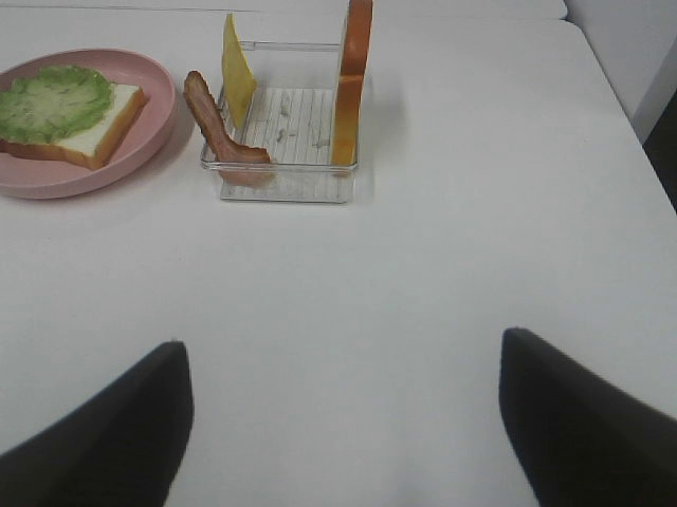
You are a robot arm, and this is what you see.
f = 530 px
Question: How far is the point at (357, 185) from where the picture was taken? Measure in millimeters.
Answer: ~490 mm

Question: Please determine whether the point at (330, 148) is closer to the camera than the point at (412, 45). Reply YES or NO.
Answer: YES

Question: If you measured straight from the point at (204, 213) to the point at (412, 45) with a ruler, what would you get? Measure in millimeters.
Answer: ~338 mm

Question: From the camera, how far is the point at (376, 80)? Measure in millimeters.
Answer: ~593 mm

